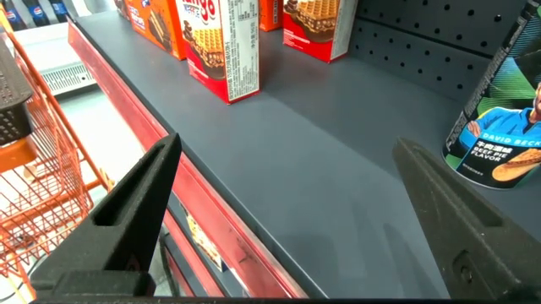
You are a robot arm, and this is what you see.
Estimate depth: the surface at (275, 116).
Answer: Looks like 0.316 metres.
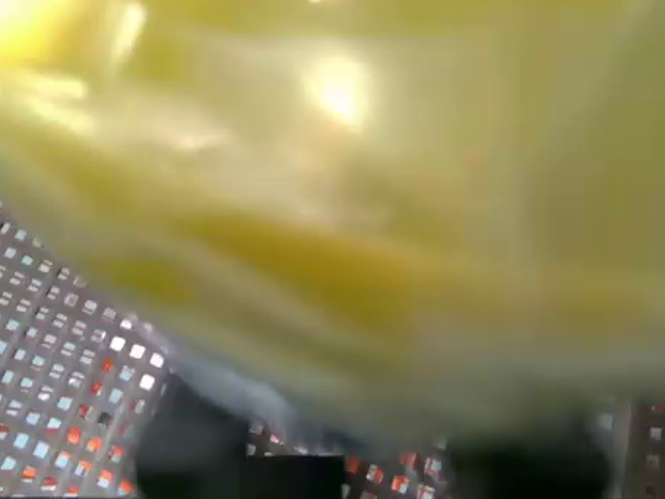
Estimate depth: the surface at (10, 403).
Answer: Looks like 0.220 metres.
